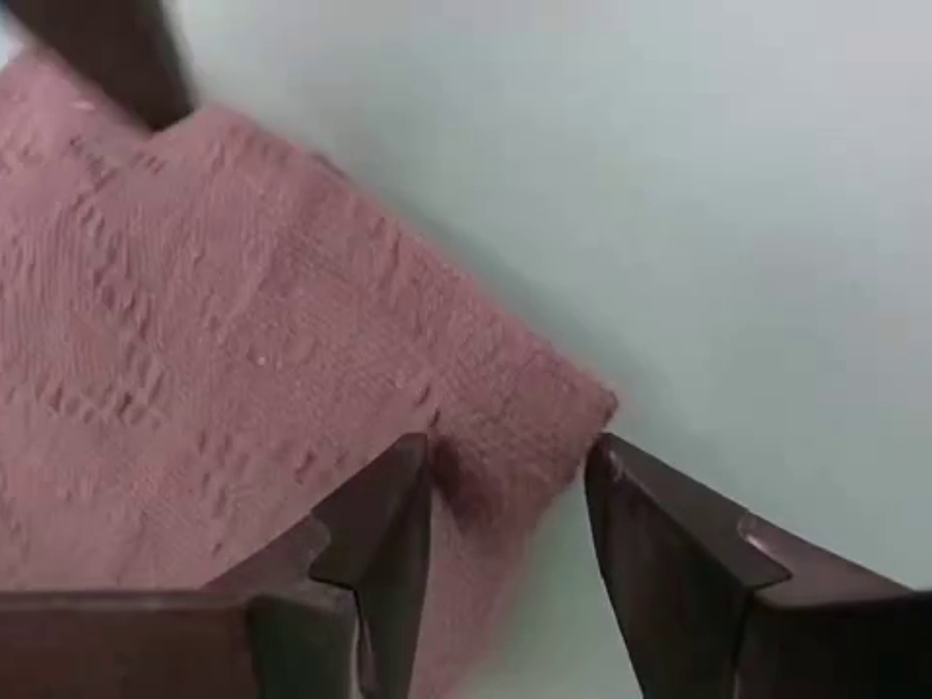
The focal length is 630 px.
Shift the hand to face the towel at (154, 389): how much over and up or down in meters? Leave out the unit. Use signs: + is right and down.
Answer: -0.073, -0.003
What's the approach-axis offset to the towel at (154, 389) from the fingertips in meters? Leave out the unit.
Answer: 0.027
